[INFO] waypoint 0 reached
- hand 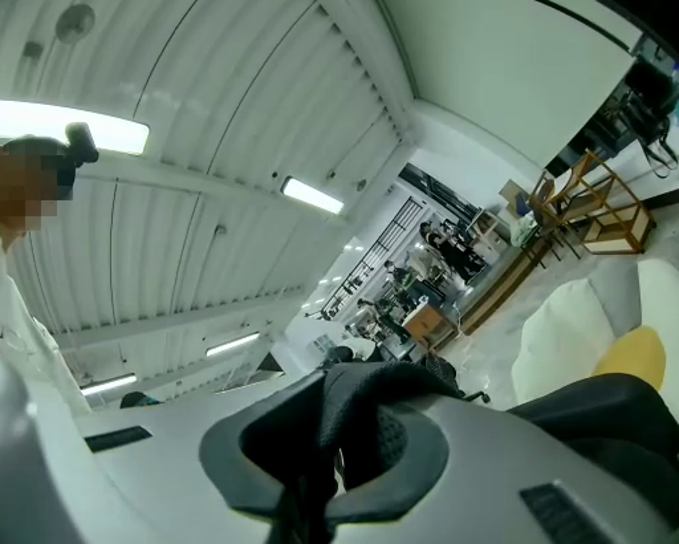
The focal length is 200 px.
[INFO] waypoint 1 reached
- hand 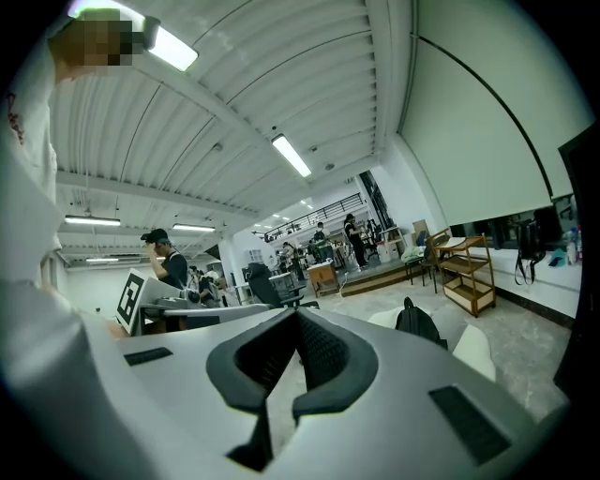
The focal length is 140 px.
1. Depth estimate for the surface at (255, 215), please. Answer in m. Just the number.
4.32
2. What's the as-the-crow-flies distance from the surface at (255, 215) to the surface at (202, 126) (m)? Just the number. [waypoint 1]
3.11
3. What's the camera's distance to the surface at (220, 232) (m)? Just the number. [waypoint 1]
4.43
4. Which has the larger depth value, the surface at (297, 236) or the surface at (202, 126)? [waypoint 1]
surface at (297, 236)
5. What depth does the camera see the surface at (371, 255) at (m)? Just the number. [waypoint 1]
4.60
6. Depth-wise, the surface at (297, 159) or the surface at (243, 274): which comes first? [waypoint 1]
surface at (297, 159)
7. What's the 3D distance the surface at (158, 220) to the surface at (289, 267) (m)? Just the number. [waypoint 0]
2.42
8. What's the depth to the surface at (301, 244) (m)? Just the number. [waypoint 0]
3.43
